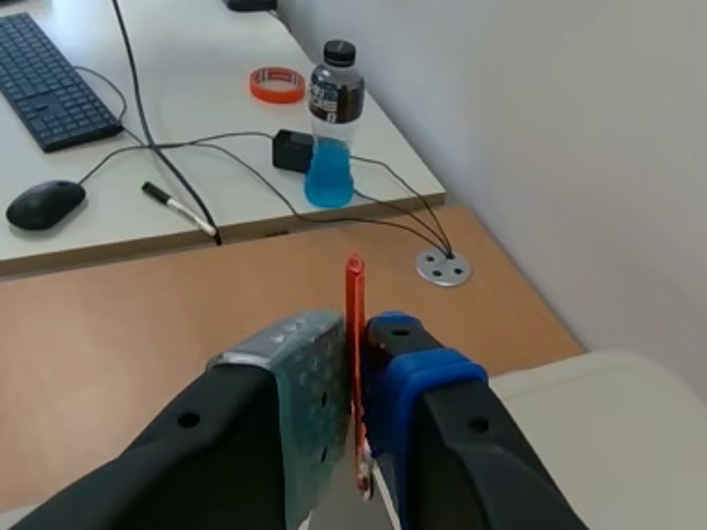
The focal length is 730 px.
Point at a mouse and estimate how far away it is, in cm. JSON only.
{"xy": [47, 204], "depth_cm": 88.9}
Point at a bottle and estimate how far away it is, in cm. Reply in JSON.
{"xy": [334, 125], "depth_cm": 93.1}
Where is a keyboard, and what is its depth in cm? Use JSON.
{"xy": [30, 75], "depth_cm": 110.2}
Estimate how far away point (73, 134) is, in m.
1.01
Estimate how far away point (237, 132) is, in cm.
110.1
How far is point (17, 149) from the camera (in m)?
0.99
